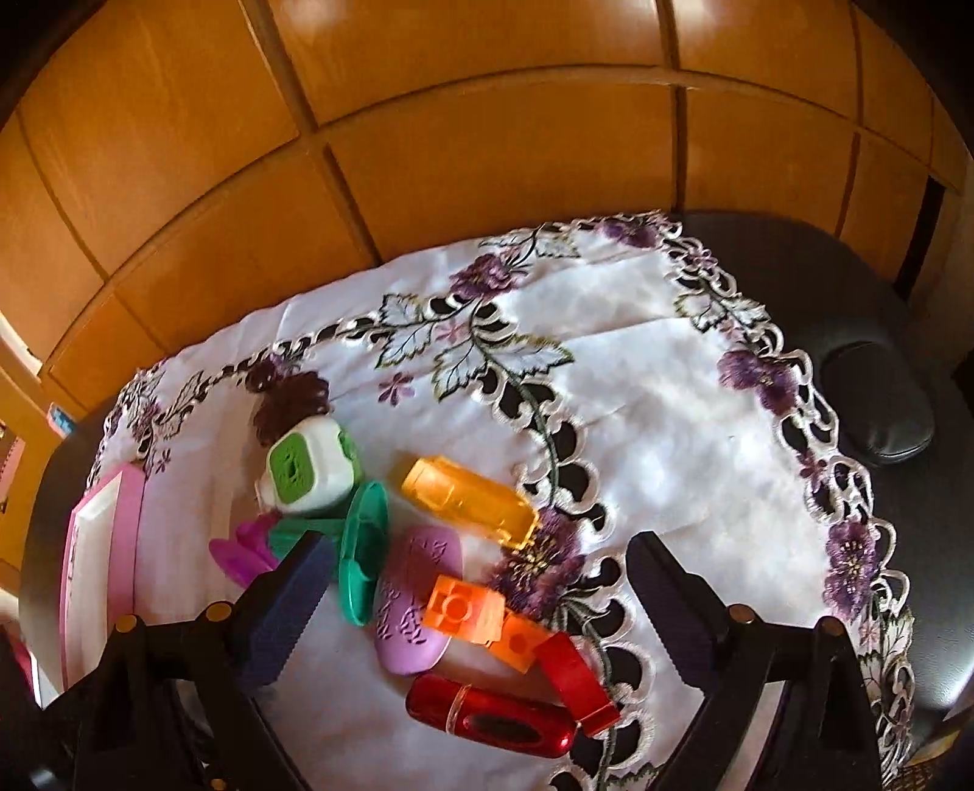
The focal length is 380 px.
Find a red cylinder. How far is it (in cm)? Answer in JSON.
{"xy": [490, 715], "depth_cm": 11.6}
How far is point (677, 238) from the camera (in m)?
0.284
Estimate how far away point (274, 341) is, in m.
0.322
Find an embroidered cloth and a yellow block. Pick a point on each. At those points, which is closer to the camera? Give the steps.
Embroidered cloth: pixel (640, 390), depth ≈ 21.2 cm
Yellow block: pixel (469, 502), depth ≈ 17.8 cm
Depths: 17.8 < 21.2
Closer to the camera: yellow block
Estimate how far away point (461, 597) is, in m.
0.119
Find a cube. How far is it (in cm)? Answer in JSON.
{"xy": [308, 466], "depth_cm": 18.3}
